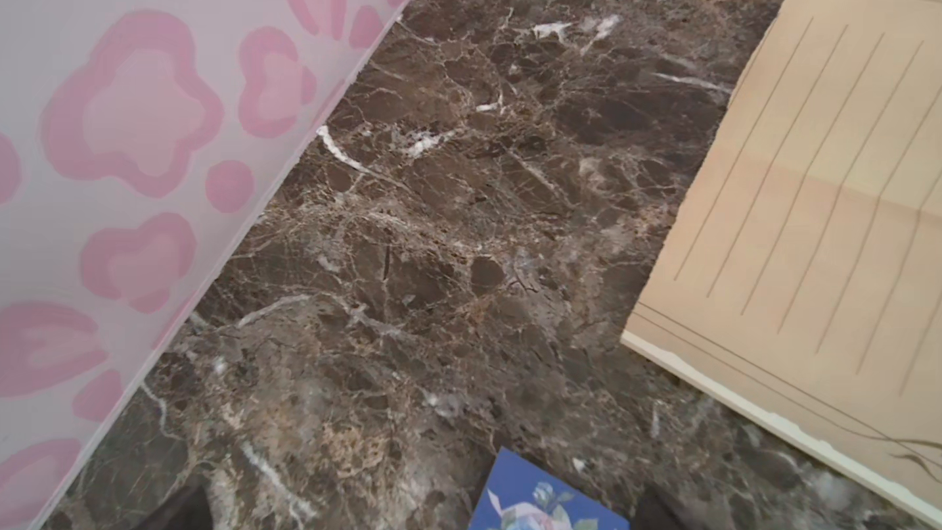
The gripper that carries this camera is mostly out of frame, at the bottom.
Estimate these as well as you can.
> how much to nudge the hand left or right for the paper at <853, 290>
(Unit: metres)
Right: 0.158 metres
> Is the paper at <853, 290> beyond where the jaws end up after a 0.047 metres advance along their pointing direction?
Yes
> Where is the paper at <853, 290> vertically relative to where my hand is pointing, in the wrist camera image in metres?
Up: 0.006 metres
